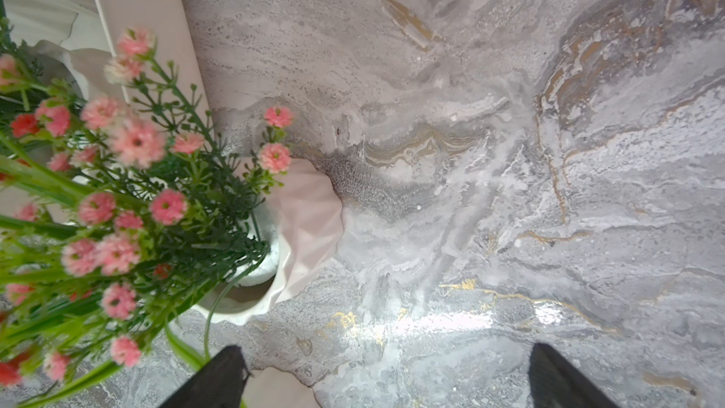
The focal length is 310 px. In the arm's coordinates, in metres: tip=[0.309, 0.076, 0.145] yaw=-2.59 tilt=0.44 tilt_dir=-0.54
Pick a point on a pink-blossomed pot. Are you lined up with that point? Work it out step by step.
Pink-blossomed pot: at (300, 212)
Spot straight below the gripper: (423, 247)
Error right in the picture: about -0.066 m
Error up in the picture: about 0.031 m
Picture right, in the arm's axes = (cos(yaw), sin(yaw)) = (cos(-2.59), sin(-2.59)) = (-0.852, -0.524)
Picture up, in the arm's axes = (-sin(yaw), cos(yaw)) = (0.524, -0.852)
Move = error right * picture right + error up * picture up = -0.066 * (-0.852, -0.524) + 0.031 * (0.524, -0.852) = (0.072, 0.008) m
Goal = tip + move = (0.309, 0.076) + (0.072, 0.008) = (0.381, 0.084) m
Distance to move = sqrt(0.072^2 + 0.008^2) = 0.072 m
Lined up (within 0.02 m)? 0.072 >= 0.02, so no
